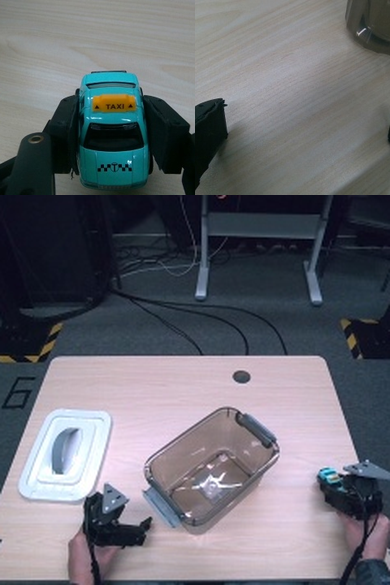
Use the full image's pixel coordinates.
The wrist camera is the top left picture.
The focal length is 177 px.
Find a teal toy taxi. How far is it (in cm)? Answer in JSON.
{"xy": [112, 134], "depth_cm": 7.6}
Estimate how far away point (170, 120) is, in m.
0.069
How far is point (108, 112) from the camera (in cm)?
7.9
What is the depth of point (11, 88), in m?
0.153
